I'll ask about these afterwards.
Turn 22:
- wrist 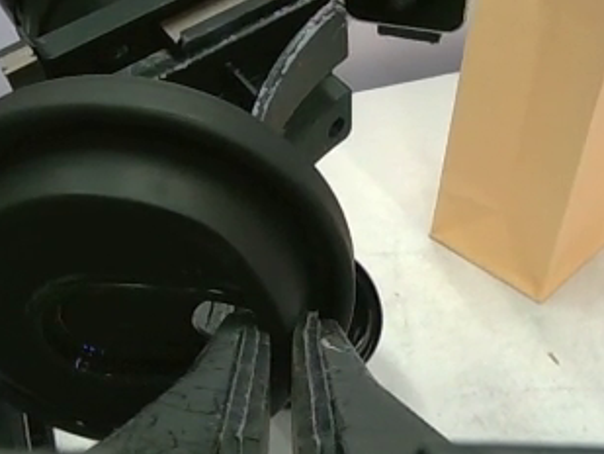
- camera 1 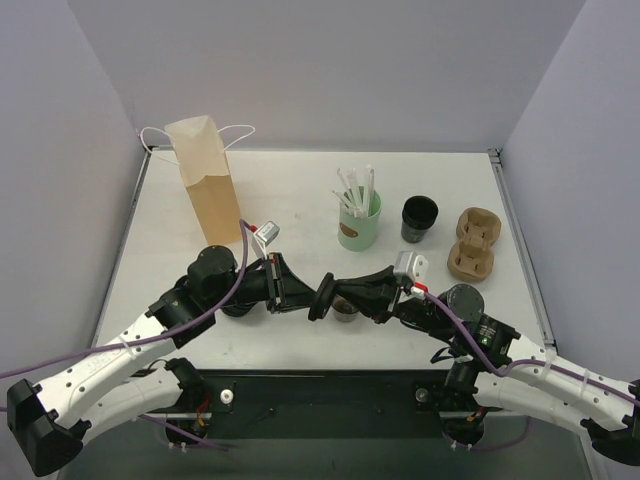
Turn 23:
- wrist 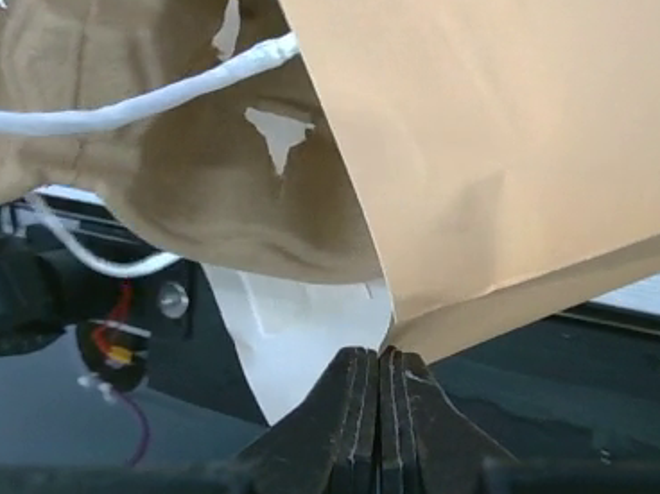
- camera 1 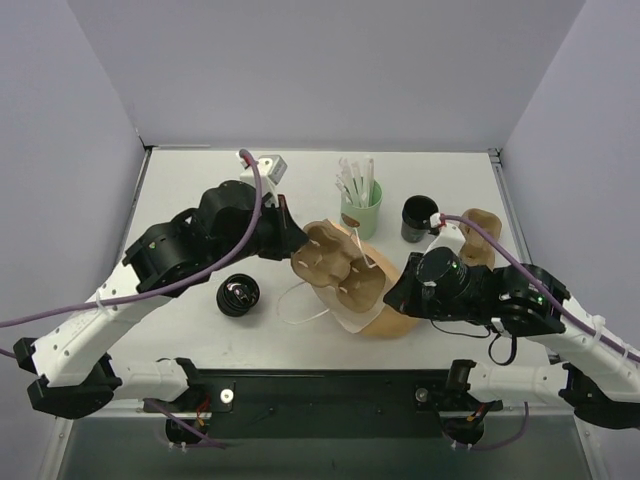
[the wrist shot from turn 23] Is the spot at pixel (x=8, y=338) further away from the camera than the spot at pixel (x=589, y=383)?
Yes
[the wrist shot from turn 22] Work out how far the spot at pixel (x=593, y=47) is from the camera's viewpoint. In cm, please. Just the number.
47.7
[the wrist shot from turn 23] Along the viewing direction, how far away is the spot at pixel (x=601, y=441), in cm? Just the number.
41.3
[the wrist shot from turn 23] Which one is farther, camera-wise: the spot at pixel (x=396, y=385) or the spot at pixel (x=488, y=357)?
spot at pixel (x=488, y=357)
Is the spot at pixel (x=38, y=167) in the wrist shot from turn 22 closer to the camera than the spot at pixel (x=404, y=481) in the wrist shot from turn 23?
No
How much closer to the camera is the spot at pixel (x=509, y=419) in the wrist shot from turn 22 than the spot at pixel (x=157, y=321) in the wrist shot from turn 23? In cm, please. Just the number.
8.1
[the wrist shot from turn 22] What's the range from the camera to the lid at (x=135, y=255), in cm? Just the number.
13.3
